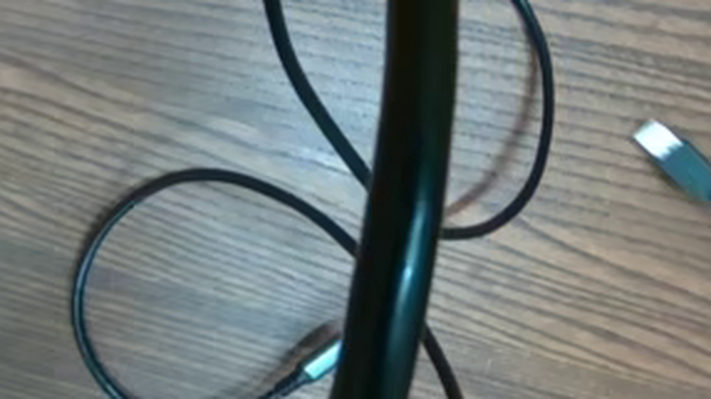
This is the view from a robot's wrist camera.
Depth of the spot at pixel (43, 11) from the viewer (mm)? 321 millimetres.
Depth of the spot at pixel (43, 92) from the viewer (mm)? 321 millimetres.
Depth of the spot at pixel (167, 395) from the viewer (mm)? 334 millimetres.
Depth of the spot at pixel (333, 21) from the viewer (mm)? 348 millimetres.
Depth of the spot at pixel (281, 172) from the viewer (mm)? 344 millimetres.
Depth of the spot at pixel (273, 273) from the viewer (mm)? 344 millimetres.
